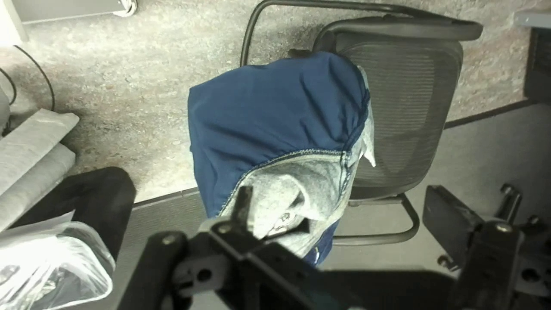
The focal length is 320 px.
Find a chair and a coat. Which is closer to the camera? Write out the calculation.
Chair: at (398, 116), depth ≈ 97.7 cm
Coat: at (275, 107), depth ≈ 35.2 cm
Compare the depths: 35.2 < 97.7
Closer: coat
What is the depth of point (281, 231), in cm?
33.7
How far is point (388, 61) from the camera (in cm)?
88.6
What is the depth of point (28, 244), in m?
0.972
